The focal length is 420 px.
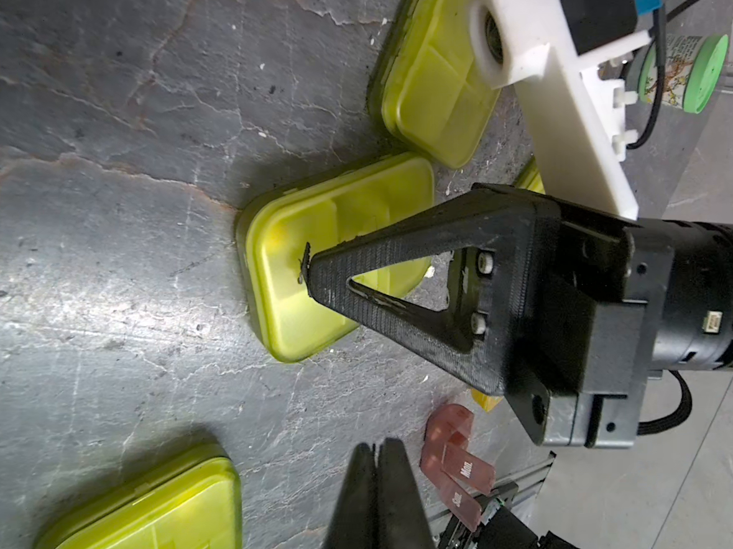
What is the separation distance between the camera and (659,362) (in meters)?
0.15

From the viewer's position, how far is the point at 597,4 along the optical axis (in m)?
0.12

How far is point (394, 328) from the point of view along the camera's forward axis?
5.99 inches

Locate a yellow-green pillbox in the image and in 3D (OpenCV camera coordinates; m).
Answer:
(290,310), at (-0.029, 0.012, 0.164)

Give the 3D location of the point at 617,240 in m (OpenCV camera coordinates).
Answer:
(0.074, -0.010, 0.120)

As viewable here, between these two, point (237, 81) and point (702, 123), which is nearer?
point (237, 81)

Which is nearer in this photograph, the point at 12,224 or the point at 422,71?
the point at 12,224

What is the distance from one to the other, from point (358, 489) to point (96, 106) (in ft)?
0.37

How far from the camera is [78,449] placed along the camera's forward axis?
0.500ft

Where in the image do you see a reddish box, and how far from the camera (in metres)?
(457, 468), 0.327 metres

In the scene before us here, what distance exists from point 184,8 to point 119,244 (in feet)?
0.23

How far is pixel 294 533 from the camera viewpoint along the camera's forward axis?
0.887ft

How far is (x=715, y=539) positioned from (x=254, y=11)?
0.89 metres

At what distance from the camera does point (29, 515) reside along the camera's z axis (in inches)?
5.94

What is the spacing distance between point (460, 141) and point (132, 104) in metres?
0.14

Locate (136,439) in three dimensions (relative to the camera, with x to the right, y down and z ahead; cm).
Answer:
(-8.7, 5.7, 16.6)

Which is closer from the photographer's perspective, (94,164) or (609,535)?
(94,164)

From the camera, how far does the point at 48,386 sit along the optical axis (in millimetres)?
137

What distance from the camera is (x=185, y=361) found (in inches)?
6.57
